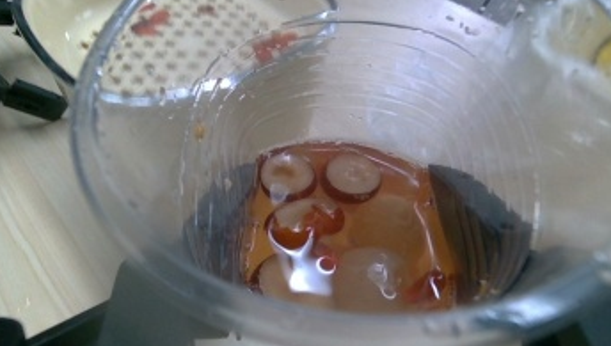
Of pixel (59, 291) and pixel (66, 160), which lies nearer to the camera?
Pixel (59, 291)
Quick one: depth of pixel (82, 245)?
About 246 millimeters
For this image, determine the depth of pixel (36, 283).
About 229 millimeters
